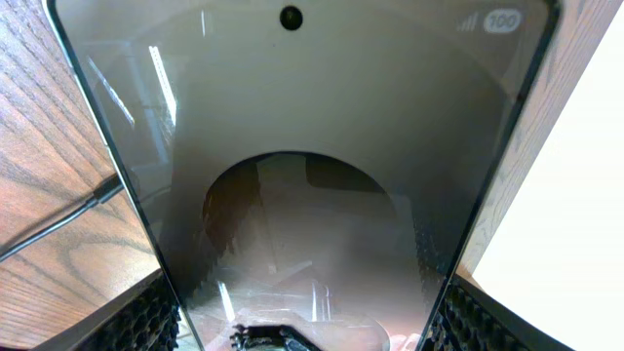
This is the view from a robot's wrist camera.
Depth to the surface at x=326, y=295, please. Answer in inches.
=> Estimated at 3.5 in.
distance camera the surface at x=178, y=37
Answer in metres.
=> It's roughly 0.060 m from the lens.
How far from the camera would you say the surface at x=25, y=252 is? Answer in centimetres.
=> Approximately 23.2 cm.
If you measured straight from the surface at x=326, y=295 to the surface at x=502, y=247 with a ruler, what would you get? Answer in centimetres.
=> I'd say 78.7 cm.
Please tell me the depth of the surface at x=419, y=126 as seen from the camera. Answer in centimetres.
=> 6.6 cm or so.
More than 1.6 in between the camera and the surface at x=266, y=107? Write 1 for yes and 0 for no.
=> 1
